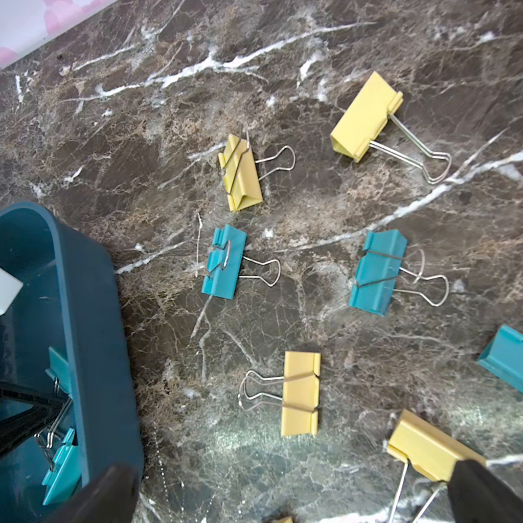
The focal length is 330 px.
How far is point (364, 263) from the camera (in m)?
0.23
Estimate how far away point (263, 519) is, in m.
0.23
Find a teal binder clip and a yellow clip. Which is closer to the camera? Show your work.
Teal binder clip: pixel (518, 359), depth ≈ 18.6 cm
Yellow clip: pixel (377, 101), depth ≈ 23.2 cm
Compare the depths: 18.6 < 23.2
Closer to the camera: teal binder clip
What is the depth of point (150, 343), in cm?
27.8
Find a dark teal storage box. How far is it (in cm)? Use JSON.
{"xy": [64, 312], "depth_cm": 22.0}
